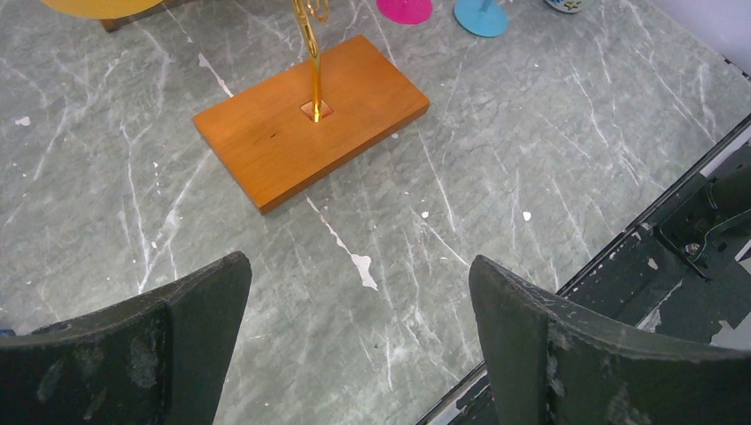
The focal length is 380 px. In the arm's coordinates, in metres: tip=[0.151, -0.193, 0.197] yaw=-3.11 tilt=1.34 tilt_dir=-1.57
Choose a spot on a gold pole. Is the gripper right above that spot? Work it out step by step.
Gold pole: at (305, 28)
Going straight down, the gripper lands at: (335, 333)
Offset right in the picture ≈ -0.042 m
Offset up in the picture ≈ 0.221 m
Picture right, in the arm's axes = (cos(yaw), sin(yaw)) = (cos(-3.11), sin(-3.11)) = (-1.000, -0.032)
Picture up, in the arm's axes = (-sin(yaw), cos(yaw)) = (0.032, -1.000)
Move = offset right × picture right + offset up × picture up = -0.042 × (-1.000, -0.032) + 0.221 × (0.032, -1.000) = (0.049, -0.220) m
Goal = tip + move = (0.151, -0.193) + (0.049, -0.220) = (0.200, -0.413) m
Length of the move = √(0.049² + (-0.220)²) = 0.225 m
Lined up (within 0.02 m)? 0.225 ≥ 0.02, so no
